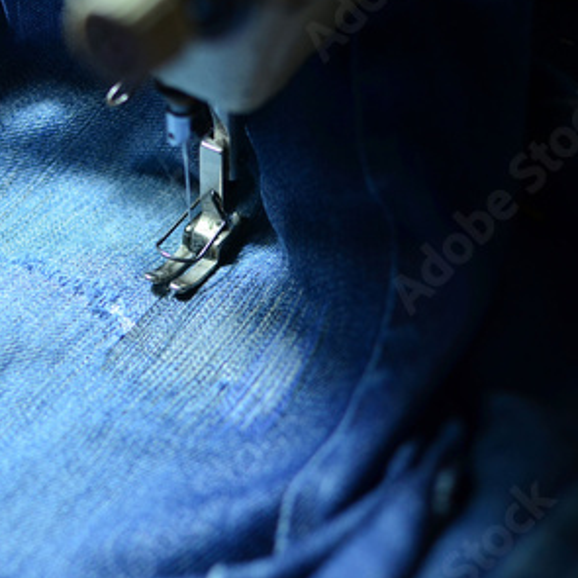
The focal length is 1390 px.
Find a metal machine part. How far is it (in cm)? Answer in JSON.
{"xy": [200, 226], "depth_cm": 30.2}
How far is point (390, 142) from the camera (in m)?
0.255
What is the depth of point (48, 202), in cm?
32.3
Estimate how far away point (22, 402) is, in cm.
27.8
